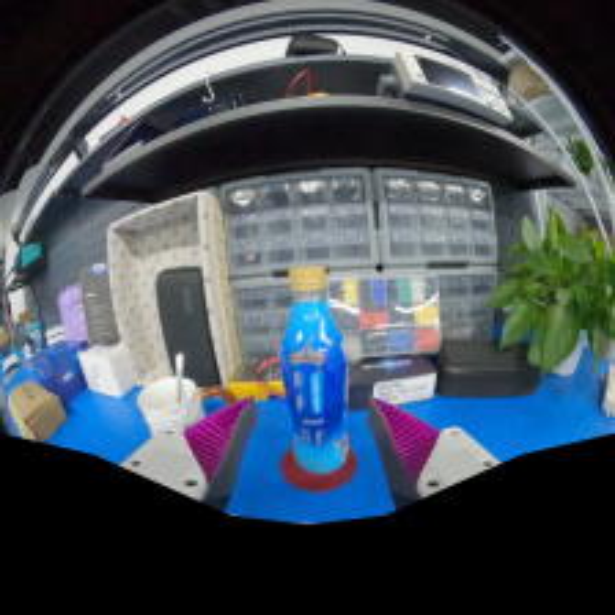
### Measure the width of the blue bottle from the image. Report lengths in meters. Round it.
approx. 0.05 metres

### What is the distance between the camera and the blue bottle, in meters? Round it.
approx. 0.18 metres

